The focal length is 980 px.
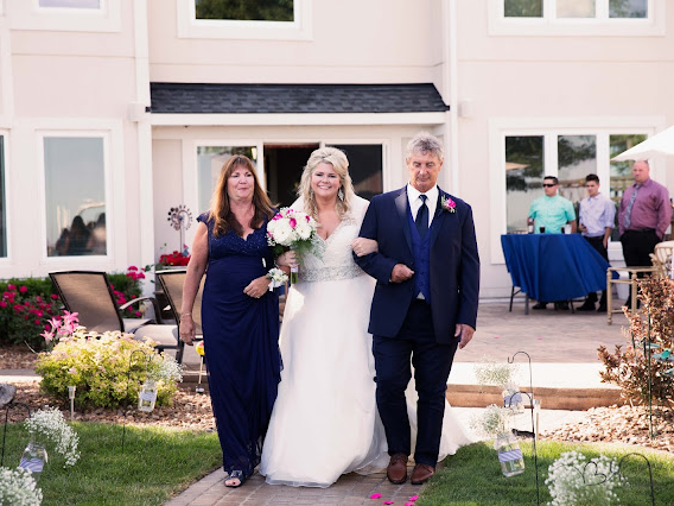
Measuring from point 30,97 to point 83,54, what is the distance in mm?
953

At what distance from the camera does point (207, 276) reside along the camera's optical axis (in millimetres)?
5838

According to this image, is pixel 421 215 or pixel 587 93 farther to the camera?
pixel 587 93

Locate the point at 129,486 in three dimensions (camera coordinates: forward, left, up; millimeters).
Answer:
(5466, 1152, -1297)

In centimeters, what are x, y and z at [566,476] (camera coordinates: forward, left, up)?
(389, -91, -89)

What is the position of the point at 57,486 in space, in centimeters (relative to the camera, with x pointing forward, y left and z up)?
(541, 154, -128)

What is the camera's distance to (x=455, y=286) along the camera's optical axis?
562 cm

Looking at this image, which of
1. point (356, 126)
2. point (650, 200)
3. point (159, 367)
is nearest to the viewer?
point (159, 367)

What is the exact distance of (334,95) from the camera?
15.0 metres

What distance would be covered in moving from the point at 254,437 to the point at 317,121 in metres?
9.16

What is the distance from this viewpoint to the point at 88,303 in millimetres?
8916

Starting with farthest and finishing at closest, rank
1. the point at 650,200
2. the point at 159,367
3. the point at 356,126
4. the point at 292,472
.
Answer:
the point at 356,126, the point at 650,200, the point at 159,367, the point at 292,472

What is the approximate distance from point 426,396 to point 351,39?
10.5 m

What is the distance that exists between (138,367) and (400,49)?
9.16 metres

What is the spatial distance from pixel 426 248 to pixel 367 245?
0.34m

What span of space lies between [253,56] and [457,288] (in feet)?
33.2

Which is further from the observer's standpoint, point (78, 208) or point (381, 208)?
point (78, 208)

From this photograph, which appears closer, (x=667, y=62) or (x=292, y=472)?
(x=292, y=472)

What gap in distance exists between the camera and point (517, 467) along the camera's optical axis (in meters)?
5.17

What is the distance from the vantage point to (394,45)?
15.5 m

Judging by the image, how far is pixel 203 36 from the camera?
48.5 ft

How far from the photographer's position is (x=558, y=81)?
15219mm

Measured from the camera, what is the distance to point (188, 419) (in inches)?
293
